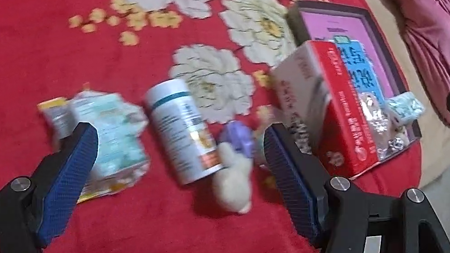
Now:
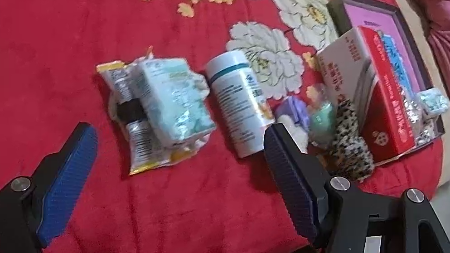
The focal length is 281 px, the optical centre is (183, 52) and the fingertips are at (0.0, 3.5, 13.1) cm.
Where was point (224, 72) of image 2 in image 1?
[162, 102]
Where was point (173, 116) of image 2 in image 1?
[101, 153]
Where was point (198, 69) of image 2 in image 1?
[136, 100]
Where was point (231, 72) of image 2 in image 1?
[168, 102]
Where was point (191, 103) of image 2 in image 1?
[120, 139]
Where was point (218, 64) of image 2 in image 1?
[155, 94]
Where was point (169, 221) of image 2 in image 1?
[114, 246]
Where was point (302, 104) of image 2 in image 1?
[245, 129]
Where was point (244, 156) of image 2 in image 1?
[186, 183]
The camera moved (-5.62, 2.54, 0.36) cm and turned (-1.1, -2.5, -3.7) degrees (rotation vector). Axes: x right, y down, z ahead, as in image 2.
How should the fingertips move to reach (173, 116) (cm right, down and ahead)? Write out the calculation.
Match in image 1: (101, 153)
Lens distortion: too large to triangulate
Estimated depth ≈ 21.7 cm
Right of the camera = (x − centre x) × depth / focal length = (173 − 183) × 21.7 / 281 = -0.8 cm
Down from the camera = (y − centre y) × depth / focal length = (116 − 52) × 21.7 / 281 = 4.9 cm
From the fingertips = (right, down, depth) − fingertips = (-0.8, 4.9, 21.7) − (0.0, 3.5, 13.1) = (-0.8, 1.4, 8.6) cm
Would closing now pinch that exact spot? no
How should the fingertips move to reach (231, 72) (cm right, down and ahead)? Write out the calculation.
Match in image 1: (168, 102)
Lens distortion: small
Corrected for the turn = (168, 102) rotated by (1.1, 2.5, 3.7) degrees = (177, 96)
Shift in x = 177 − 231 = -54 px
Pixels from centre = 177 − 183 = -6 px
Depth = (focal length × move right − pixels from centre × move ahead) / shift = (281 × (-5.62) − (-6) × 0.36) / (-54) = (-1579.22 − (-2.16)) / (-54) = -1577.06 / (-54) = 29.2 cm
Right of the camera = (x − centre x) × depth / focal length = (231 − 183) × 29.2 / 281 = 5.0 cm
Down from the camera = (y − centre y) × depth / focal length = (72 − 52) × 29.2 / 281 = 2.1 cm
From the fingertips = (right, down, depth) − fingertips = (5.0, 2.1, 29.2) − (0.0, 3.5, 13.1) = (5.0, -1.4, 16.1) cm
Would closing now pinch that exact spot? no
